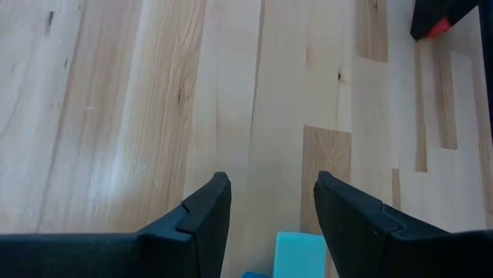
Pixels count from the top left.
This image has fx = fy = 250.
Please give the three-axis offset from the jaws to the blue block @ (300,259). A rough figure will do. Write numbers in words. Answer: Two centimetres to the right, then seven centimetres down, then three centimetres forward
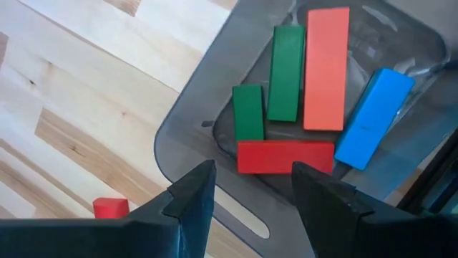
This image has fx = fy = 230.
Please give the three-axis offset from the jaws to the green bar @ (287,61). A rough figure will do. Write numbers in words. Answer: Three centimetres to the right, then four centimetres up, then nine centimetres forward
